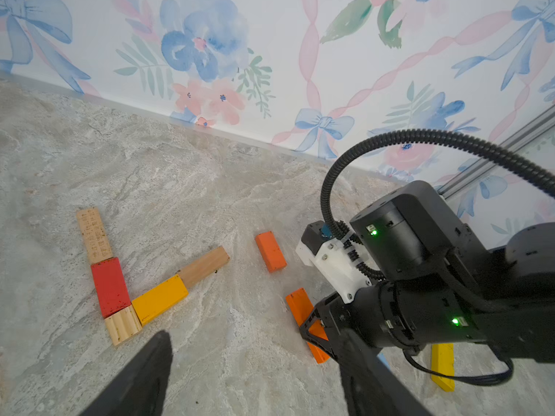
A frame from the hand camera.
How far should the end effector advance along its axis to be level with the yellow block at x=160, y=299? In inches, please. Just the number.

6

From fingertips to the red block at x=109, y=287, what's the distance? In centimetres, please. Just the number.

26

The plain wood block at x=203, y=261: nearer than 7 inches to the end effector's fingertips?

no

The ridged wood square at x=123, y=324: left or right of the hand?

left

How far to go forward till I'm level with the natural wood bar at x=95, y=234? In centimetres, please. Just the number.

20

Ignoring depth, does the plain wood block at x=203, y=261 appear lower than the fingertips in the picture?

no

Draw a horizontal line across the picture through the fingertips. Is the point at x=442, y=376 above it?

no

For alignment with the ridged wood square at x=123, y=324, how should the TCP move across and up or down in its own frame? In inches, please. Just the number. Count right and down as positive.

(-6, 6)

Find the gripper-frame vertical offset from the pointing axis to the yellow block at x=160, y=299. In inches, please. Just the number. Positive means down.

6

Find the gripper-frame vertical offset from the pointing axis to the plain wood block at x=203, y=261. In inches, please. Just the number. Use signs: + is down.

5

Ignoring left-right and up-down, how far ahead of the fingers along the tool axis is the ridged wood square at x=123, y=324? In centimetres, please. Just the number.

12

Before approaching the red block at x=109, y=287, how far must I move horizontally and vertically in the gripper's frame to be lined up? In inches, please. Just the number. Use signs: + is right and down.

(-7, 5)

